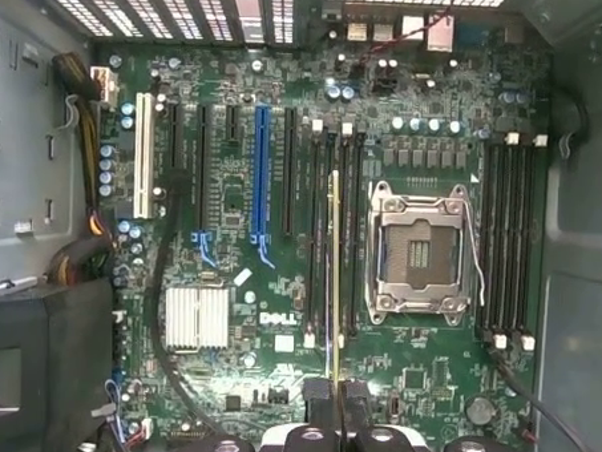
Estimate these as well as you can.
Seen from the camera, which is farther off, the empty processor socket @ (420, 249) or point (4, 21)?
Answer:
empty processor socket @ (420, 249)
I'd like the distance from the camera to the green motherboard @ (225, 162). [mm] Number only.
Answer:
375
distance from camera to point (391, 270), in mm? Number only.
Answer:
377
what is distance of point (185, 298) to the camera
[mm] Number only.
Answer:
372
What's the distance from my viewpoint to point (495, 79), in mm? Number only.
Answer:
377
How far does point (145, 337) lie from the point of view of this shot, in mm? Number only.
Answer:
377
